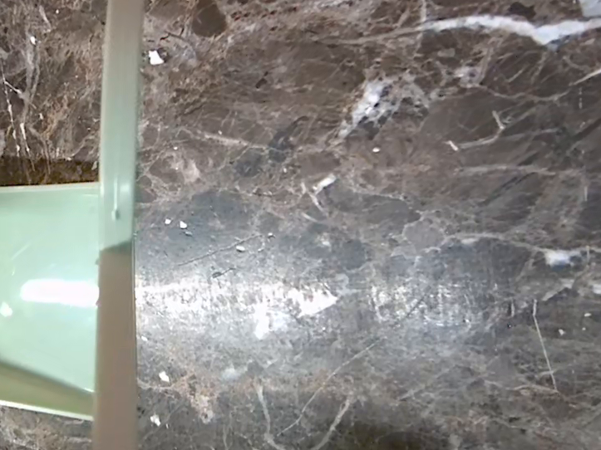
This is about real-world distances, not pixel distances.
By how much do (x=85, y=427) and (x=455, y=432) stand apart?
189mm

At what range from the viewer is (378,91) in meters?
0.260

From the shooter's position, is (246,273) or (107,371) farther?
(246,273)

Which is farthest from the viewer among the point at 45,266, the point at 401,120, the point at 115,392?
the point at 45,266

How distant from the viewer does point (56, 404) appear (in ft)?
0.980

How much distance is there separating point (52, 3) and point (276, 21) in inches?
4.34

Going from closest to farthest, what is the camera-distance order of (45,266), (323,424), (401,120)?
1. (401,120)
2. (45,266)
3. (323,424)

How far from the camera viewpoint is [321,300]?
0.287 meters

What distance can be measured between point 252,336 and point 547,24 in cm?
17.5

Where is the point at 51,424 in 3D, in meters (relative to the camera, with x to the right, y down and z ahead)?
(-0.147, 0.114, 0.318)

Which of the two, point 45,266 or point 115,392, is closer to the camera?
point 115,392

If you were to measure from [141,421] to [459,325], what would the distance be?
16.6 centimetres

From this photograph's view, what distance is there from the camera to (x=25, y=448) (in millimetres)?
324

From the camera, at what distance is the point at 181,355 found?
0.300 m

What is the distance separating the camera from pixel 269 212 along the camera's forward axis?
0.277 meters

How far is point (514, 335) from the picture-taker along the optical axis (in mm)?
287

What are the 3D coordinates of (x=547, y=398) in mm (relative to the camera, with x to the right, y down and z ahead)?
(97, 68, 294)

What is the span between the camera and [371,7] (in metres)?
0.250

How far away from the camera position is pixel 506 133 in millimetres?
263

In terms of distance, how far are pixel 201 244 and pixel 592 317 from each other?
6.33 inches

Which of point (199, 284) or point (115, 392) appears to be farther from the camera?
point (199, 284)

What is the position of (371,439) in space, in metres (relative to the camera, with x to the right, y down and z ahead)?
(0.028, 0.096, 0.306)
